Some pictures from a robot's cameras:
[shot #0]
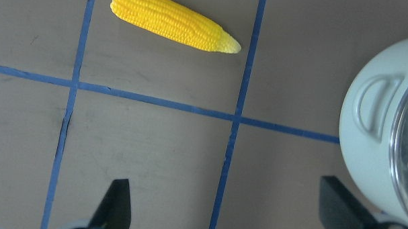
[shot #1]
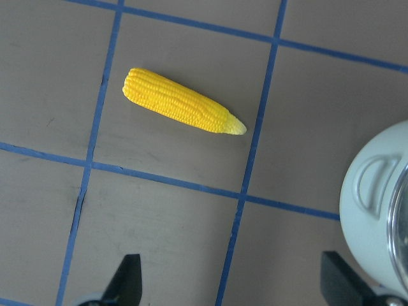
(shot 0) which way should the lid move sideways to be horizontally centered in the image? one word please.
left
